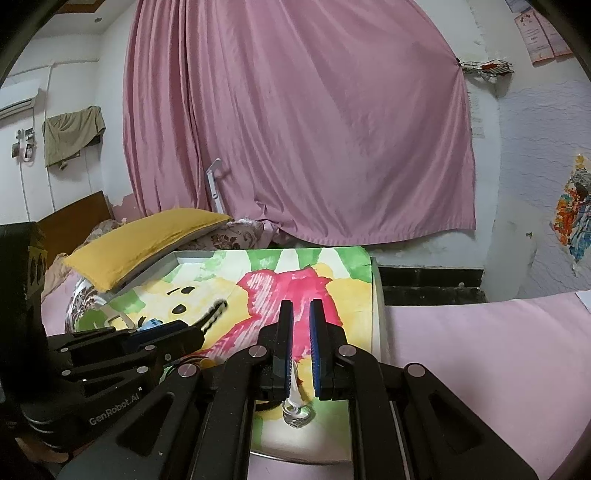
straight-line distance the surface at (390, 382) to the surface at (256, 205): 138.8 cm.
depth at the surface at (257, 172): 128.1 cm.
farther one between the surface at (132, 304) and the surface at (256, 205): The surface at (256, 205).
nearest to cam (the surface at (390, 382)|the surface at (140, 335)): The surface at (390, 382).
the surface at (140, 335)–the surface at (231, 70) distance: 144.1 cm.
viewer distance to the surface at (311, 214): 132.1 cm.
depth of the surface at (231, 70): 99.2 cm.
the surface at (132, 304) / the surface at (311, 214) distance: 113.5 cm.
